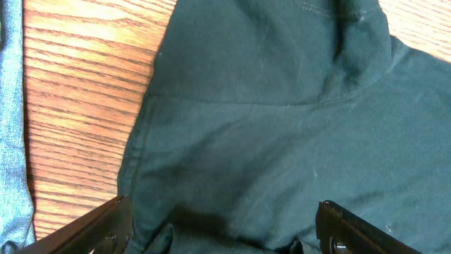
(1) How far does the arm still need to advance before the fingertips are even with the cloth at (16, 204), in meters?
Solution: ~0.040m
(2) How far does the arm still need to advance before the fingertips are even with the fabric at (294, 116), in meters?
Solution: ~0.087m
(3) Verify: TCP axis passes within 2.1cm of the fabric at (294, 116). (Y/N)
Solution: N
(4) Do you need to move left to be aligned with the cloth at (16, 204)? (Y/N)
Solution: Y
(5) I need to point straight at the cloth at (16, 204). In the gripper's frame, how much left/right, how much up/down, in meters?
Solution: left: 0.136m / down: 0.039m
